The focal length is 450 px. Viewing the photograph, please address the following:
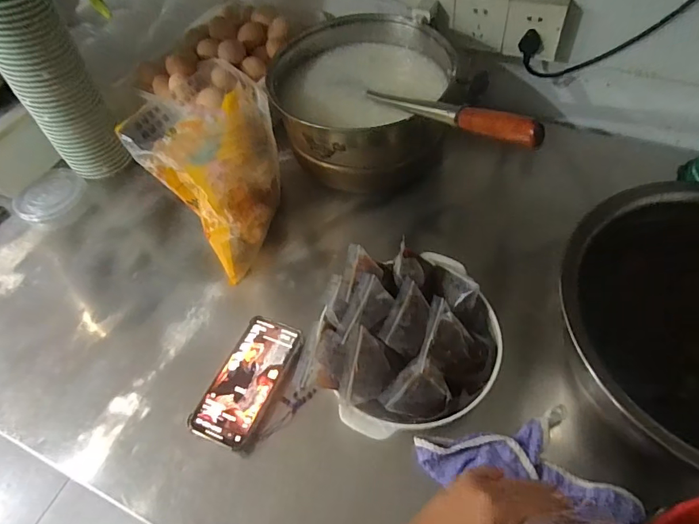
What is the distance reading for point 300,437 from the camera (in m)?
0.55

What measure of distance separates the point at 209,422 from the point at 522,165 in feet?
2.43

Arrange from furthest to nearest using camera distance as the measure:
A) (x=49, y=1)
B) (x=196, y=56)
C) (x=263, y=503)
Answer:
(x=196, y=56) → (x=49, y=1) → (x=263, y=503)

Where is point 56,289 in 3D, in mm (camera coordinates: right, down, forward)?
(-441, 41, 711)

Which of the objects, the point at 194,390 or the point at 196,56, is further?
the point at 196,56

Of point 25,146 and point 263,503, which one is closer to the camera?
point 263,503

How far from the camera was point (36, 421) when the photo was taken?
23.00 inches

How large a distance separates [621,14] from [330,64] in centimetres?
45.3

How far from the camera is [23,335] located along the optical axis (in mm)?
676

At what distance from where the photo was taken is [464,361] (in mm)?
516

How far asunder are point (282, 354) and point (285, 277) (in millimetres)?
126

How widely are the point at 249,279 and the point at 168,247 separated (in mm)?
179

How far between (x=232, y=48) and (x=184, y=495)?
0.68 meters

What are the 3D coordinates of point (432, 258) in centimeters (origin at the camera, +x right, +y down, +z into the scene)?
(11.3, -0.5, 61.1)

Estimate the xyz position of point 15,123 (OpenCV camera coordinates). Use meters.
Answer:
(-0.554, -0.231, 0.779)

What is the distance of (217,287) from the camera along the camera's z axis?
0.67 meters

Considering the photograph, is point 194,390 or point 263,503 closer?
point 263,503

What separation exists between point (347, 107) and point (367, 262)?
0.847 feet

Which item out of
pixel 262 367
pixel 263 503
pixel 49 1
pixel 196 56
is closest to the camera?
pixel 263 503

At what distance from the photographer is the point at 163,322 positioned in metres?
0.65

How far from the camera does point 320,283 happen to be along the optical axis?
0.66 meters

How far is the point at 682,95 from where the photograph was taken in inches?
27.21

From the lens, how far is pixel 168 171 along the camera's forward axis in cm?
59.8
